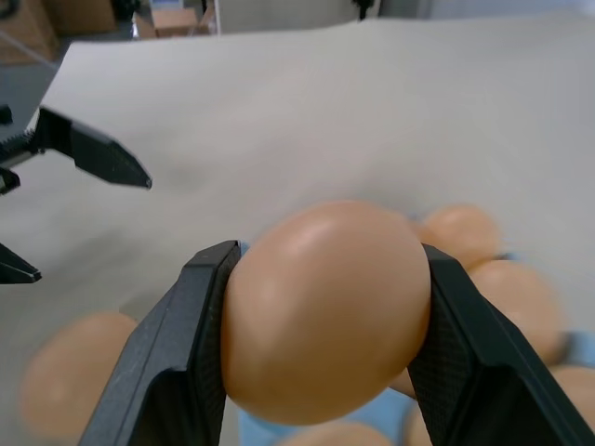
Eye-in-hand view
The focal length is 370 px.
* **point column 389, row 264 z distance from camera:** 2.7 inches.
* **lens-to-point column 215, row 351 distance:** 2.6 inches.
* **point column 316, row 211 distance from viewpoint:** 3.2 inches.
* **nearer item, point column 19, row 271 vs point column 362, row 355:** Point column 362, row 355.
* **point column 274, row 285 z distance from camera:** 2.6 inches.
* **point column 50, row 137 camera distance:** 8.1 inches.
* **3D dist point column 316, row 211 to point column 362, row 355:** 1.2 inches.
